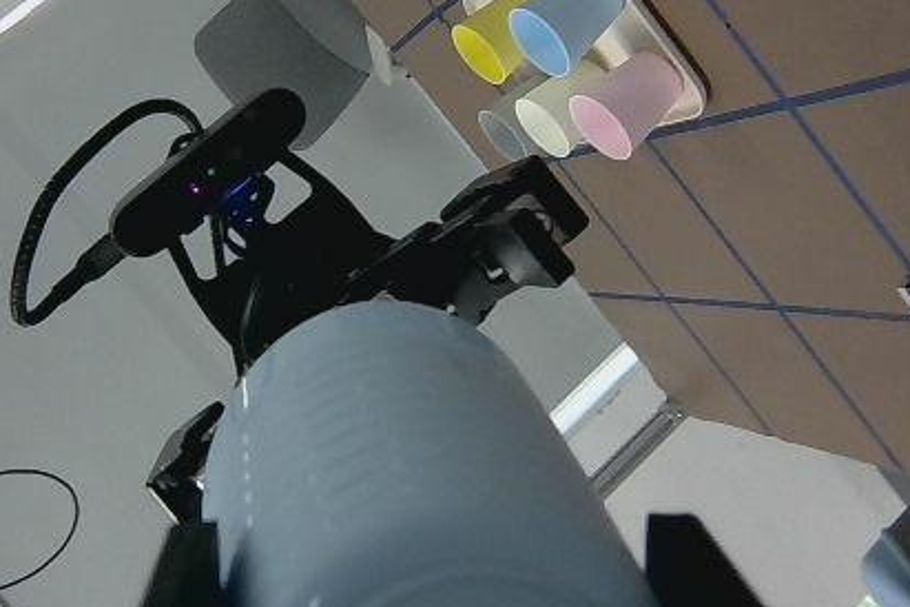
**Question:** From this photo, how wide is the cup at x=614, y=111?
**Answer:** 62 mm

